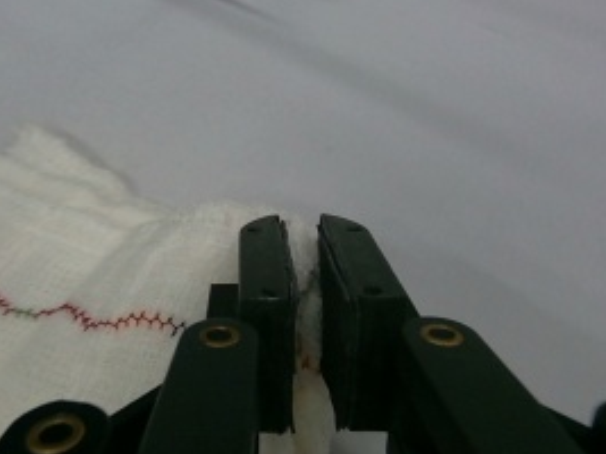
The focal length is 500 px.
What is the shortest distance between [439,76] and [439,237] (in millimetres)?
64

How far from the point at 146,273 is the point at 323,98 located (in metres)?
0.095

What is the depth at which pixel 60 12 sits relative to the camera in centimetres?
20.0

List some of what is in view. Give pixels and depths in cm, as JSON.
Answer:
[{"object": "cloth", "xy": [3, 282], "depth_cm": 11.2}]

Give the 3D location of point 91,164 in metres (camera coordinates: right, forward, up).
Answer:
(-0.070, 0.158, 0.021)

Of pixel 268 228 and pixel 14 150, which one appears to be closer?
pixel 268 228

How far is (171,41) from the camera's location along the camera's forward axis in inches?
7.39

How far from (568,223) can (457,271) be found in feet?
0.116

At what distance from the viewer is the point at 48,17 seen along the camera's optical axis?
0.652ft

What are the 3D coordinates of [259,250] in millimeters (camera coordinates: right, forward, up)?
(-8, 88, -4)

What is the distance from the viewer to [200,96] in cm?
17.3

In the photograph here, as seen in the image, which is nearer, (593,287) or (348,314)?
(348,314)

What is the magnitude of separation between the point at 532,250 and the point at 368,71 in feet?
0.266

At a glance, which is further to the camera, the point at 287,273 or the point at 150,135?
the point at 150,135

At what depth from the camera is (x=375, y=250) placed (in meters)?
0.090

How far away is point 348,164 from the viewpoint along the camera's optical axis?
6.16 inches

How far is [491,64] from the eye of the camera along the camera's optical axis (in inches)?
6.94

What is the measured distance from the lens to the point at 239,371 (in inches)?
2.44
